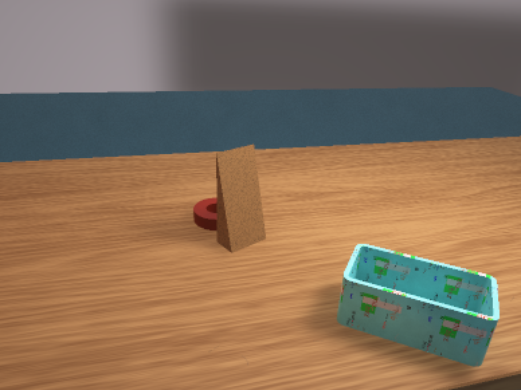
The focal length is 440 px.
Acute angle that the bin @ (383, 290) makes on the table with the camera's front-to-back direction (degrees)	67
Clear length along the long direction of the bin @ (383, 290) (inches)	5.5
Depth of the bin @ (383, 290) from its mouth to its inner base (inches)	2.2
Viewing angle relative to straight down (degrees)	64
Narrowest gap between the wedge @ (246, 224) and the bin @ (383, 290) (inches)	5.8
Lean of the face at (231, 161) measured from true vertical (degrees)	15
